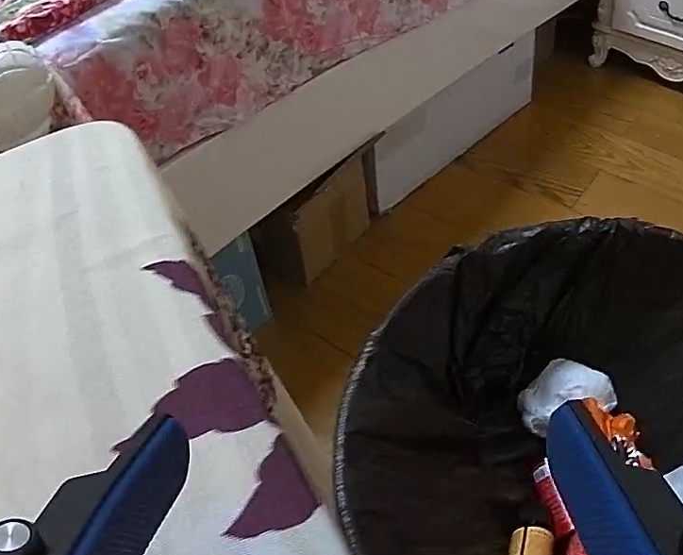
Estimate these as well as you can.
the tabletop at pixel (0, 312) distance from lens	0.206m
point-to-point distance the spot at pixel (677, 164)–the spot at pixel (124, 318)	1.429m
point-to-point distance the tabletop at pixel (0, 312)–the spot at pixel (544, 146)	1.349m
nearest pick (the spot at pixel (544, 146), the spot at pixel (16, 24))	the spot at pixel (16, 24)
